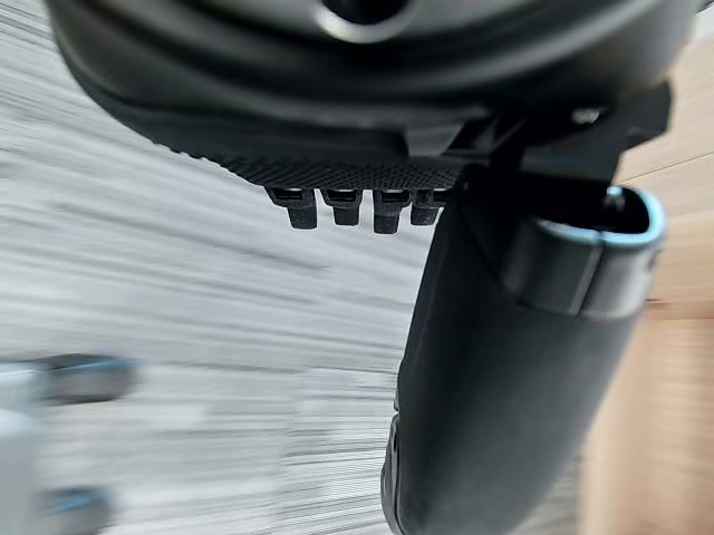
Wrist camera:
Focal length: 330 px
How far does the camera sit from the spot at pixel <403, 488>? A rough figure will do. 70 mm
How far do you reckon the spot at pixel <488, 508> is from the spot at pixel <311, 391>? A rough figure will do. 651 mm
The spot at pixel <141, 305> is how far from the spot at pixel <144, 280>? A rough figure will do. 41 mm
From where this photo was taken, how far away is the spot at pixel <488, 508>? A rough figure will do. 64 mm
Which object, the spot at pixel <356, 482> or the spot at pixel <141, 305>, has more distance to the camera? the spot at pixel <356, 482>
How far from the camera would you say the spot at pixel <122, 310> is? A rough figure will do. 521 mm
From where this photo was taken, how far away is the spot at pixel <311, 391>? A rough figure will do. 673 mm
